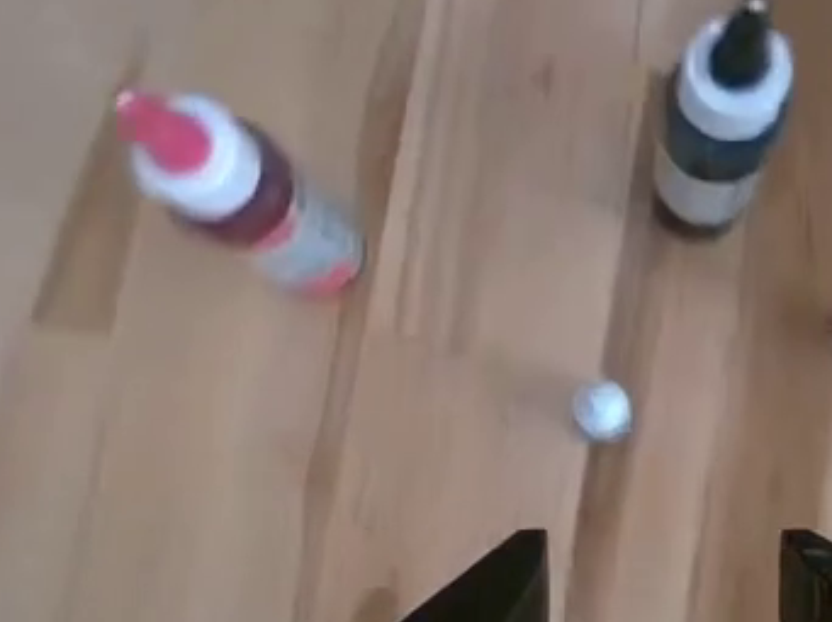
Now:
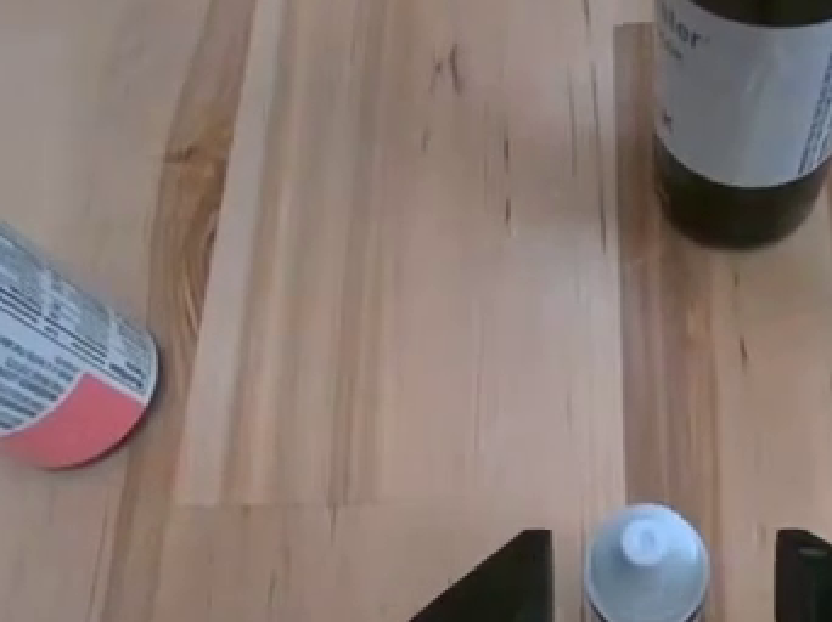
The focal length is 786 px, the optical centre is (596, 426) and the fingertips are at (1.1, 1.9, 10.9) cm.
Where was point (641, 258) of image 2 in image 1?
[635, 234]
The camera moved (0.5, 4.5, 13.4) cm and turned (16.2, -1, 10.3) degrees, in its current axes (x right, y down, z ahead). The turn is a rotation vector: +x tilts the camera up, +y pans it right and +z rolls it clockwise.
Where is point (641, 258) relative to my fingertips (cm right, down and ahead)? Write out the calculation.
Same point in image 1: (635, 234)
Lens distortion: small
With the camera's turn undone = (635, 234) rotated by (-16.2, 1, -10.3) degrees = (633, 454)
Shift in y = 454 - 258 = 196 px
Pixels from centre = 454 - 426 = 28 px
Depth = (focal length * move down - pixels from centre * move ahead) / shift = (786 * 4.5 - 28 * 13.4) / 196 = (3537 - 375.2) / 196 = 3161.8 / 196 = 16.1 cm
Right of the camera = (x - centre x) * depth / focal length = (641 - 596) * 16.1 / 786 = 0.9 cm
Down from the camera = (y - centre y) * depth / focal length = (258 - 426) * 16.1 / 786 = -3.4 cm
From the fingertips = (right, down, depth) - fingertips = (0.9, -3.4, 16.1) - (1.1, 1.9, 10.9) = (-0.2, -5.3, 5.2) cm
Would closing now pinch that exact spot? no
